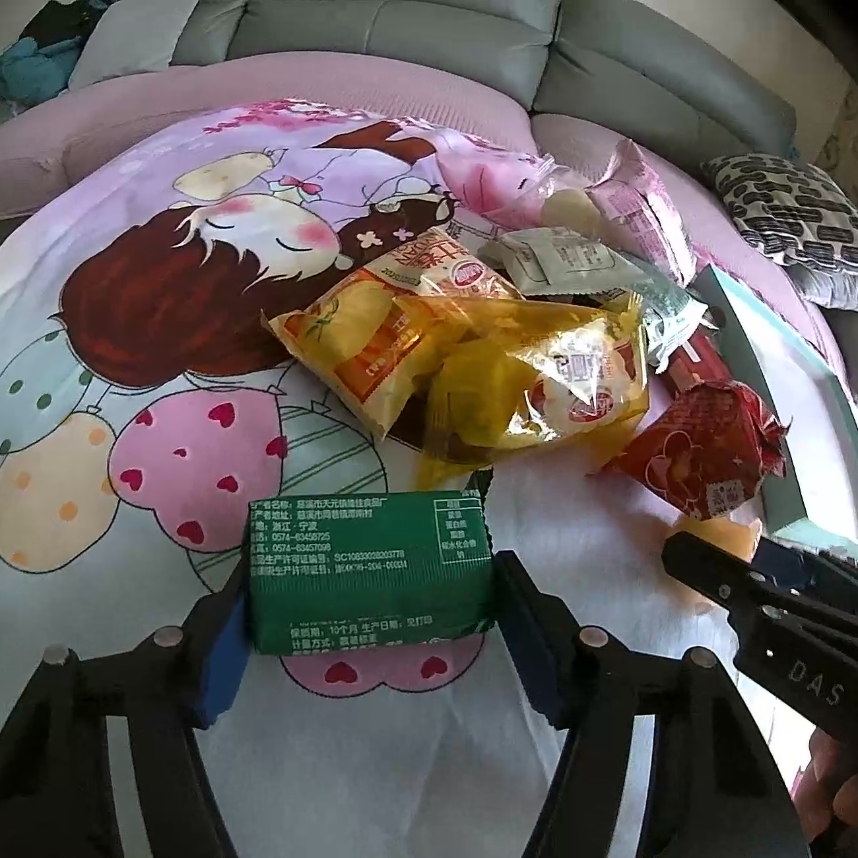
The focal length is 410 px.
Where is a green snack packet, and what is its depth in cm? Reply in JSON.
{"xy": [343, 570], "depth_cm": 10.0}
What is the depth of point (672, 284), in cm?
16.4
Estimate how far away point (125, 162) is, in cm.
21.7
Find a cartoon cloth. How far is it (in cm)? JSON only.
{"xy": [79, 436], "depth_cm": 12.2}
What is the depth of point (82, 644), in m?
0.095
